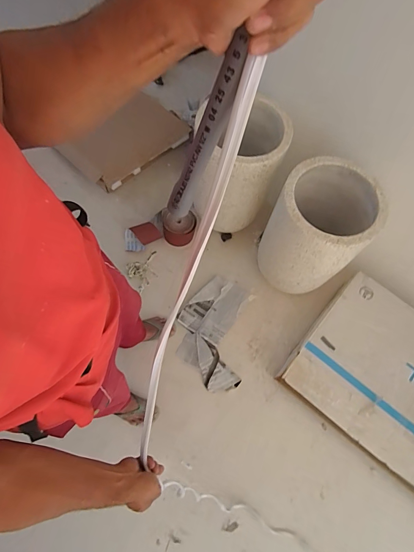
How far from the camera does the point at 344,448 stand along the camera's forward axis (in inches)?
50.48

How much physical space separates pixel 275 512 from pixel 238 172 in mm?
1198

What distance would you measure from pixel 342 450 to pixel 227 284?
2.647 feet

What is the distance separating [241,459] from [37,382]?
3.605 feet

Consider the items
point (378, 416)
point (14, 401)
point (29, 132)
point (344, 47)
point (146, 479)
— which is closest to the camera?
point (14, 401)

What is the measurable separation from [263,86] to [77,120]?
109.4 centimetres

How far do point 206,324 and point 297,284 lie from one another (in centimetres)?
40.4

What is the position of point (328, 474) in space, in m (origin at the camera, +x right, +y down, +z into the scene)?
(0.459, 0.754, 1.236)

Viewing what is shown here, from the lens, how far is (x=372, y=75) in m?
1.11

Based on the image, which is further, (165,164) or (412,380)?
(165,164)

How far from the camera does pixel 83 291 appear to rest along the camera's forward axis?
1.260 feet

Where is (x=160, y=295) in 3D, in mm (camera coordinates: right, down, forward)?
(-213, 94, 1531)

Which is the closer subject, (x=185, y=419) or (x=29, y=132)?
(x=29, y=132)

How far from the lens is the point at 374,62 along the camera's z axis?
1078mm

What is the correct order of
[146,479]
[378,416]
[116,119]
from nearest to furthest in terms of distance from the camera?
[146,479] → [378,416] → [116,119]

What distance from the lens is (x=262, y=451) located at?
124.8 cm

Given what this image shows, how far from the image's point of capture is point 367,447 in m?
1.21

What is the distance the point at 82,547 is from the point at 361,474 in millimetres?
1075

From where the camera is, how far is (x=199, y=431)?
1.25 meters

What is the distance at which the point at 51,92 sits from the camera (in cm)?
30.7

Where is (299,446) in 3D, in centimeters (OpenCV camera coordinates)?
(36.1, 66.6, 128.0)

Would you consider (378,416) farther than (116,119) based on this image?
No

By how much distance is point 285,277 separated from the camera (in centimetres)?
134.3
